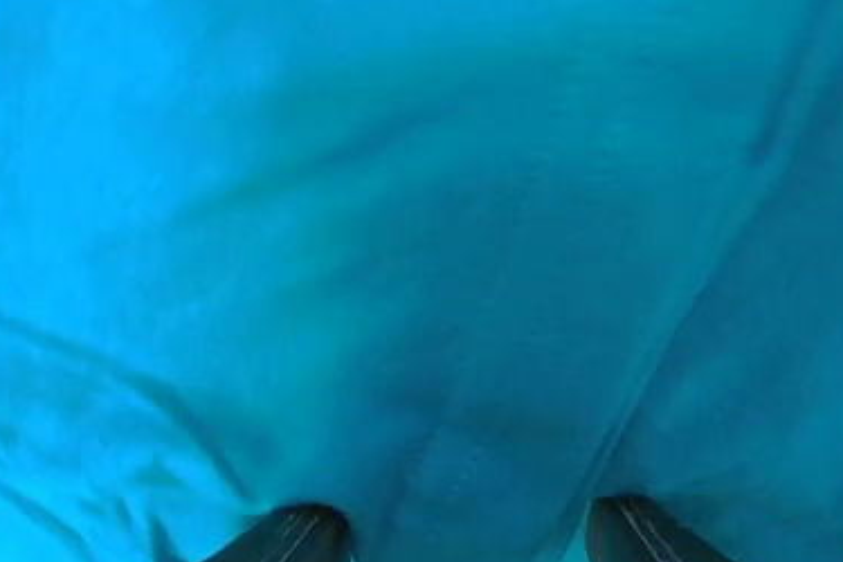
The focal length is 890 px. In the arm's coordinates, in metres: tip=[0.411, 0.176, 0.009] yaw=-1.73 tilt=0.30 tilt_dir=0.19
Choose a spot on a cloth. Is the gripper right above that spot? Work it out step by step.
Cloth: at (459, 524)
Spot straight below the gripper: (454, 497)
Gap right in the picture ≈ 0.002 m
Gap up in the picture ≈ 0.006 m (measured parallel to the ground, though from here the point appears below the landing spot)
Picture right, in the arm's axes = (cos(yaw), sin(yaw)) = (cos(-1.73), sin(-1.73)) = (-0.159, -0.987)
Picture up, in the arm's axes = (-sin(yaw), cos(yaw)) = (0.987, -0.159)
Move = gap right × picture right + gap up × picture up = 0.002 × (-0.159, -0.987) + 0.006 × (0.987, -0.159) = (0.006, -0.003) m
Target = tip + move = (0.411, 0.176) + (0.006, -0.003) = (0.417, 0.173) m
Length of the move = √(0.006² + (-0.003)²) = 0.007 m
Lined up (within 0.02 m)? 0.007 < 0.02, so yes
